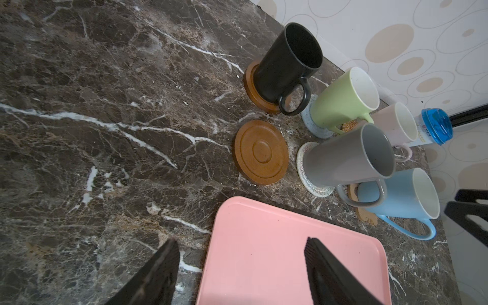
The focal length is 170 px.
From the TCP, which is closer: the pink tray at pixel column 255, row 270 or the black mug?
The pink tray
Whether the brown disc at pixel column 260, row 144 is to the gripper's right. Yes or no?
Yes
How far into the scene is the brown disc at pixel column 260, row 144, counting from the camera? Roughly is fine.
0.30 meters
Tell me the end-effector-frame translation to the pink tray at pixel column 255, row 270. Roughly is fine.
0.02 meters to the right, 0.16 meters down and 0.08 meters forward
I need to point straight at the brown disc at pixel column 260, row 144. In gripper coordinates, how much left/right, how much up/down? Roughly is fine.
0.03 meters to the right and 0.04 meters down
